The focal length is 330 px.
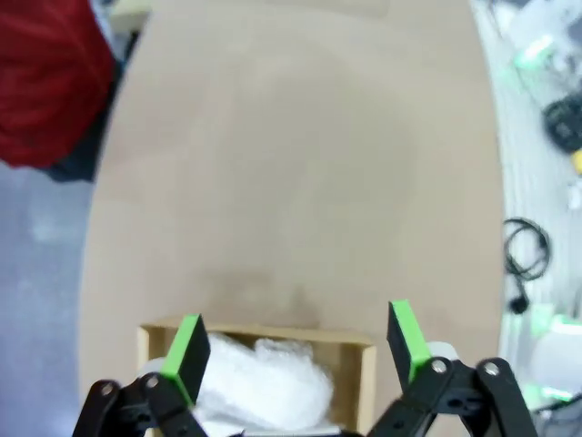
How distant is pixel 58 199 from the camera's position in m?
1.344

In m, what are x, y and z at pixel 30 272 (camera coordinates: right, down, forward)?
(-1.324, 0.245, 1.278)

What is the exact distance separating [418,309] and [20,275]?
5.906 ft

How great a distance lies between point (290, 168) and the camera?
0.423m

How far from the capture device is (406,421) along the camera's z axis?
0.239 feet

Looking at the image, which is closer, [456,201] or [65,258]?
[456,201]

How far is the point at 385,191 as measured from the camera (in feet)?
1.399

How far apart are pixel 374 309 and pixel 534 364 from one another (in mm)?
441

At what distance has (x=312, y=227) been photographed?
414mm

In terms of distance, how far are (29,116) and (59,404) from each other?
1.473m

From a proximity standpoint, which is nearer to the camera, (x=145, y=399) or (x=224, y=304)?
(x=145, y=399)

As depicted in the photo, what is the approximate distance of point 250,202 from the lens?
0.414 meters

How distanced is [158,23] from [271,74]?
22.7cm

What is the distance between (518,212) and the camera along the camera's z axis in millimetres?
577

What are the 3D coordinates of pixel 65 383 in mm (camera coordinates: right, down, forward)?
(-1086, 759, 1172)

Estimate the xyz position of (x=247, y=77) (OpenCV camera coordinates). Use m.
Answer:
(-0.066, -0.209, 0.441)

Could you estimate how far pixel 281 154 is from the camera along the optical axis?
0.426 m

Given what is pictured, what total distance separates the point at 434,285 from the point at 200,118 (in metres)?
0.389

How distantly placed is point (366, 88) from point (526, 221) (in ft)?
1.424

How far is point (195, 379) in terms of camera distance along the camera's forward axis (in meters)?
0.115

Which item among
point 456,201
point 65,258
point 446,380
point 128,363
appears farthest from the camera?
point 65,258

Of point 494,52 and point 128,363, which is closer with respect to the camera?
point 128,363

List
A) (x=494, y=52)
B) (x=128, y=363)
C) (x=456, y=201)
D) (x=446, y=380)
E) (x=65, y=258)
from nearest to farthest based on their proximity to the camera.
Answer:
(x=446, y=380) → (x=128, y=363) → (x=456, y=201) → (x=494, y=52) → (x=65, y=258)
